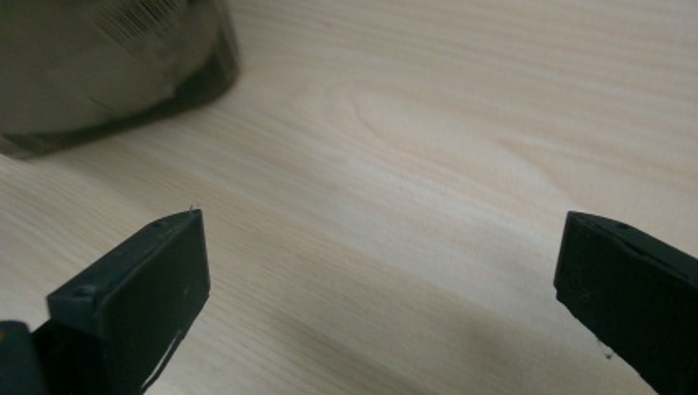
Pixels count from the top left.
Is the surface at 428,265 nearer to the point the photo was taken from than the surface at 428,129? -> yes
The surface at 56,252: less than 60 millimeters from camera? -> no
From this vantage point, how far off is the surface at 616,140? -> 147 millimeters
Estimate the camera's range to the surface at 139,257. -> 62 millimeters
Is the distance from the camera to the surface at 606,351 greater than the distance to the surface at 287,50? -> no
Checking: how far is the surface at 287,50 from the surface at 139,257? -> 155 millimeters
